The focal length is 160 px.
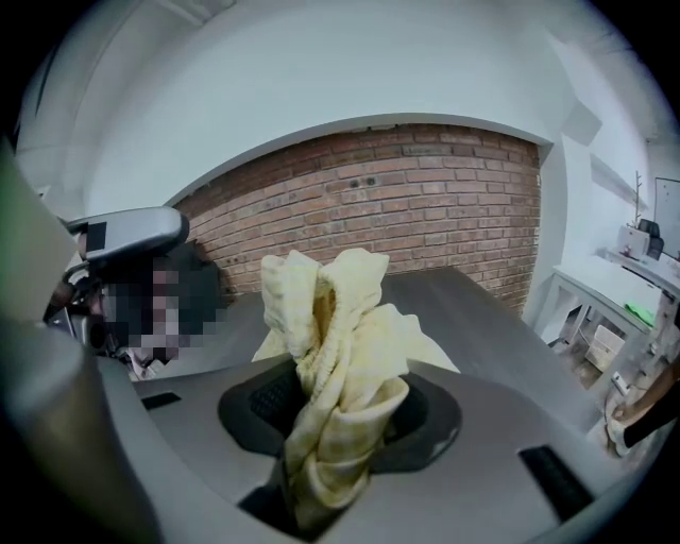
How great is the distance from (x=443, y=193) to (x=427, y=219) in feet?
0.449

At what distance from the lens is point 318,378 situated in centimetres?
6.8

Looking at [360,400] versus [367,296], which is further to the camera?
[367,296]

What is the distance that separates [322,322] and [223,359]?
0.523m

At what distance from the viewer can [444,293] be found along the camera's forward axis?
51.6 centimetres

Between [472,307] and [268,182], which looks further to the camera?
[268,182]

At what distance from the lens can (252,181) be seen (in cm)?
64.5

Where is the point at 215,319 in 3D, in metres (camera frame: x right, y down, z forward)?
(-0.596, 0.215, 0.636)

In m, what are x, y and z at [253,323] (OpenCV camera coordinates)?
(-0.339, 0.192, 0.566)

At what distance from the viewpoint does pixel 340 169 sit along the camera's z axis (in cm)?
60.4

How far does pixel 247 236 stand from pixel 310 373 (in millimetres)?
864

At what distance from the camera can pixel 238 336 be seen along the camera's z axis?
1.648 feet

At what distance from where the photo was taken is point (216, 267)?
75.2 cm

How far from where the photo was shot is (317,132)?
0.483 metres

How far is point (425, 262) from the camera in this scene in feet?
2.346

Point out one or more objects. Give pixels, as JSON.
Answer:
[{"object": "bunched fabric", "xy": [330, 319]}]

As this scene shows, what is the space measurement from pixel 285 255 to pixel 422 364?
0.781 metres

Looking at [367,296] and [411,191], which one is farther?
[411,191]
